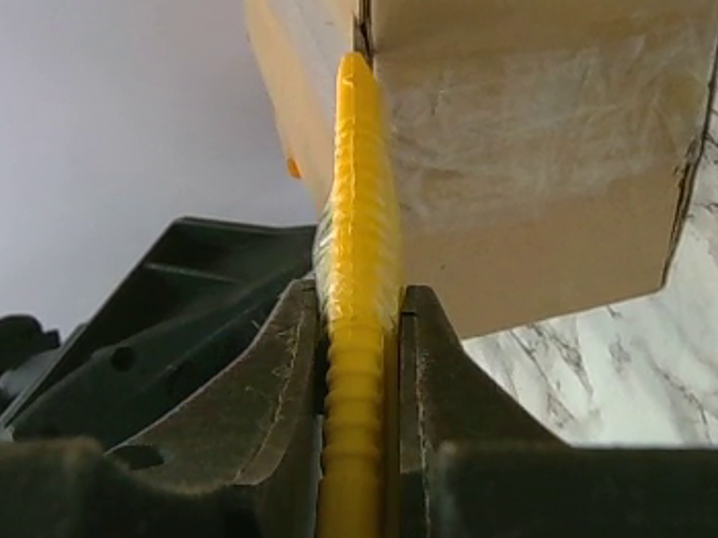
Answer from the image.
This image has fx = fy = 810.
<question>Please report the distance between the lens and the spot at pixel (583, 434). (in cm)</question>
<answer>36.9 cm</answer>
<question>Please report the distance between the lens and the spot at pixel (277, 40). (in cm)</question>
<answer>34.2 cm</answer>
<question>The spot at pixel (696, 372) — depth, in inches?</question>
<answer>10.5 in</answer>
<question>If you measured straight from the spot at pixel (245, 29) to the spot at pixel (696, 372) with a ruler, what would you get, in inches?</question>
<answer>25.4 in</answer>
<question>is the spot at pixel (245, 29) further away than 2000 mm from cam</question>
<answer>no</answer>
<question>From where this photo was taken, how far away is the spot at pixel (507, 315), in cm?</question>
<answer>26.0 cm</answer>
